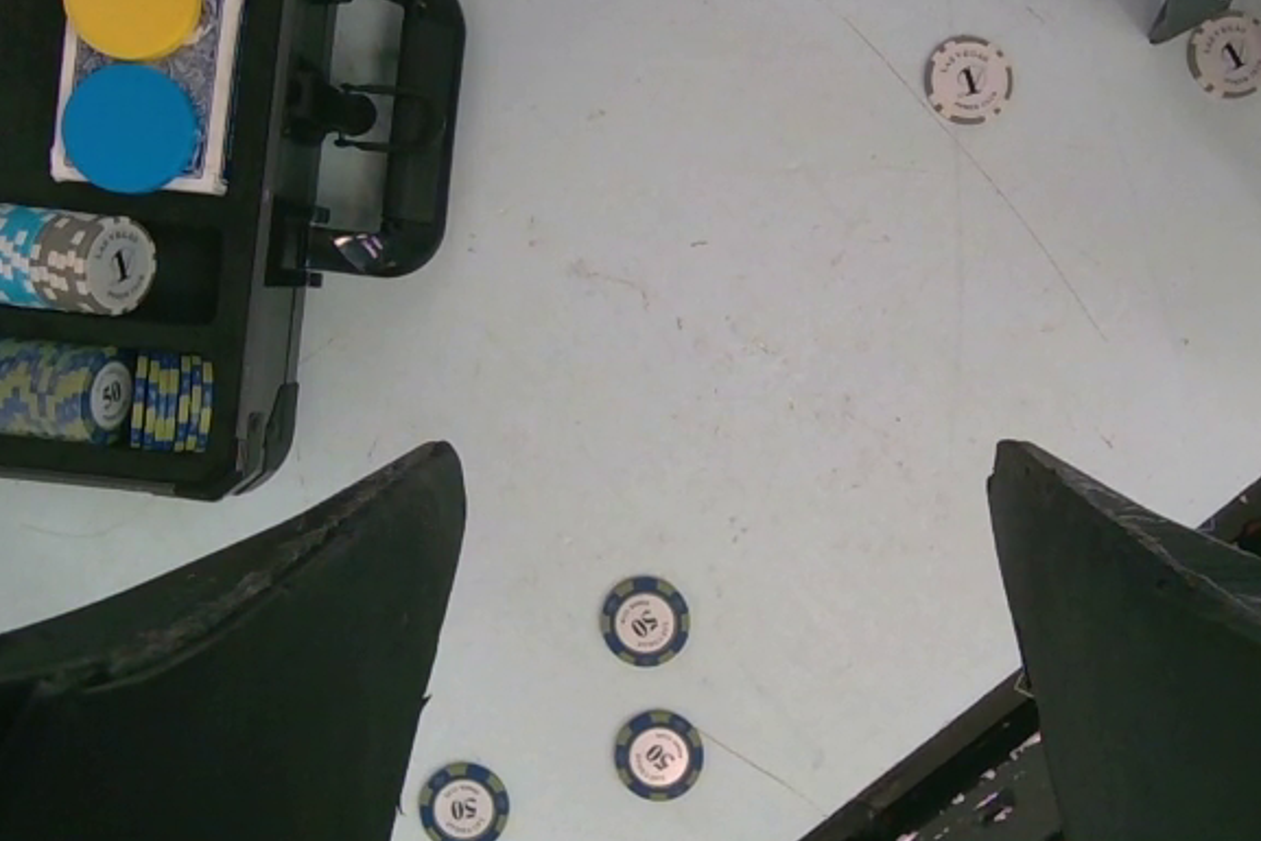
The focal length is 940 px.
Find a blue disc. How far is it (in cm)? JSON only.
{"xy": [127, 121], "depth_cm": 36.2}
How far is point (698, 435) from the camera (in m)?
0.43
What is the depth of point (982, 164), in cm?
43.1
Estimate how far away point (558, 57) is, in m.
0.43
